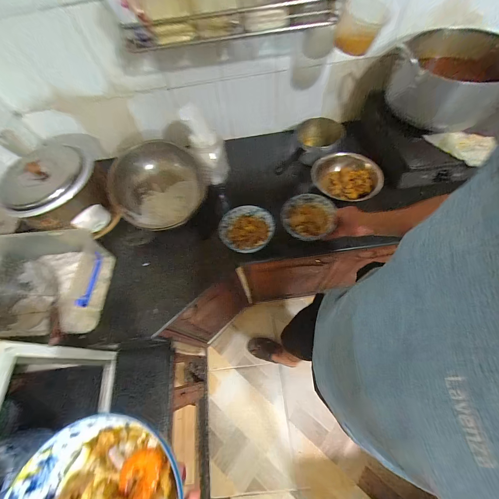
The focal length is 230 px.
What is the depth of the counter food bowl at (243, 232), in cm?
73.9
